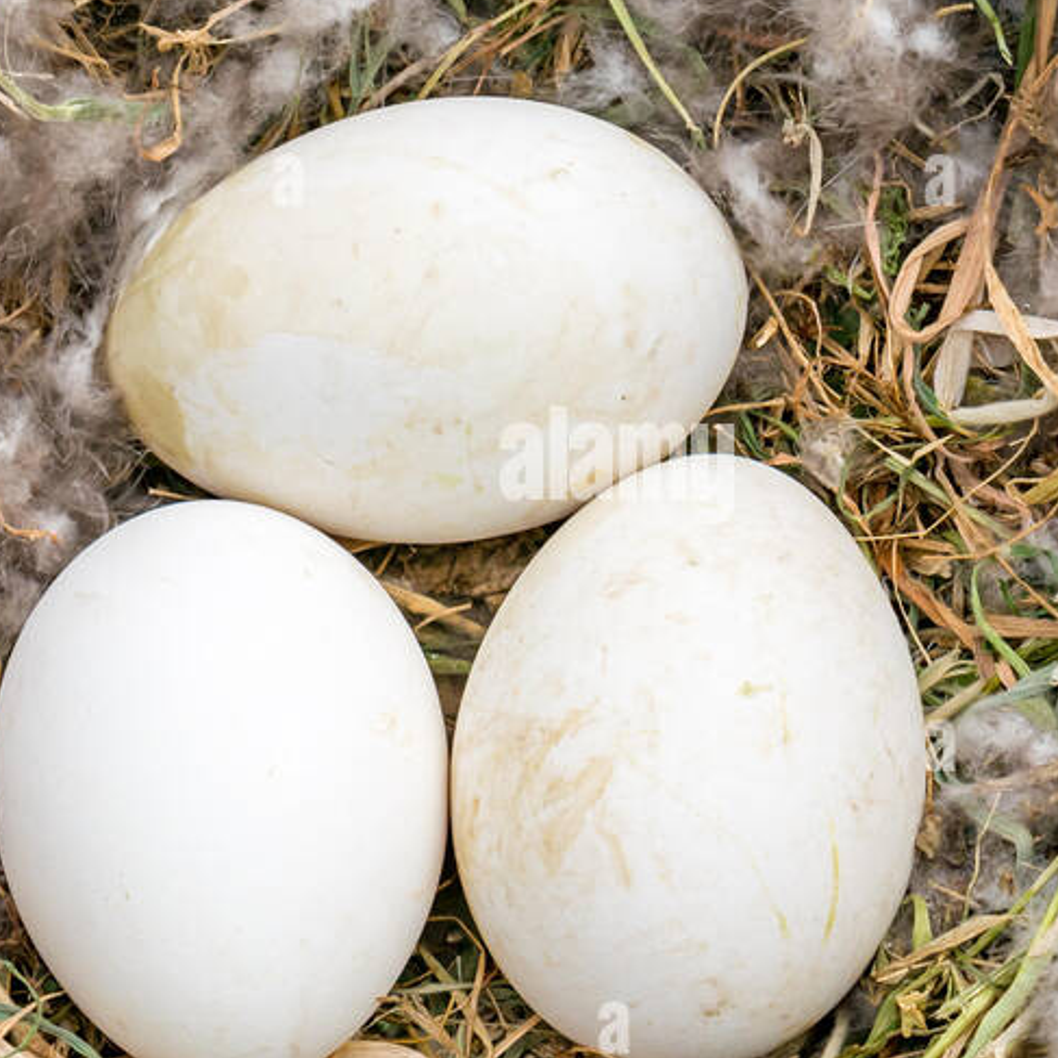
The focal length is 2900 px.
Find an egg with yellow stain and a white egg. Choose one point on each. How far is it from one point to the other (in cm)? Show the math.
Egg with yellow stain: pixel (689, 767), depth ~ 36.6 cm
White egg: pixel (435, 322), depth ~ 37.8 cm
Difference across the image ~ 6.6 cm
Depth difference = 37.8 - 36.6 = 1.2 cm
Straight-line distance = sqrt(difference across the image**2 + depth difference**2) = sqrt(6.6**2 + 1.2**2) = 6.7 cm
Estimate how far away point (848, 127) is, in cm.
40.4
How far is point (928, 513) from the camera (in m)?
0.409
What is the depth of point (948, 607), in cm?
40.5
